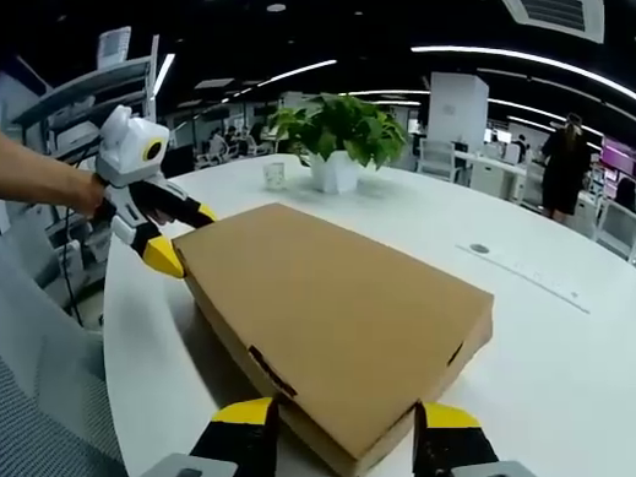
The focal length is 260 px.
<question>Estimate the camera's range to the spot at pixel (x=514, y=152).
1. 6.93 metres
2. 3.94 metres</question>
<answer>2. 3.94 metres</answer>
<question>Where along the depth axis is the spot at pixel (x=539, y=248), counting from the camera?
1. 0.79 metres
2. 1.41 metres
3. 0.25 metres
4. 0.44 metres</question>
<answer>4. 0.44 metres</answer>
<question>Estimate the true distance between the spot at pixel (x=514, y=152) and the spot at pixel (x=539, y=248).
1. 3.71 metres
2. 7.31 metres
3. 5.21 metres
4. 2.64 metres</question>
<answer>3. 5.21 metres</answer>
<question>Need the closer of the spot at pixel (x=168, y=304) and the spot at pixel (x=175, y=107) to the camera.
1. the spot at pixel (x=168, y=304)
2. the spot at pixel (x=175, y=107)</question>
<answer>1. the spot at pixel (x=168, y=304)</answer>
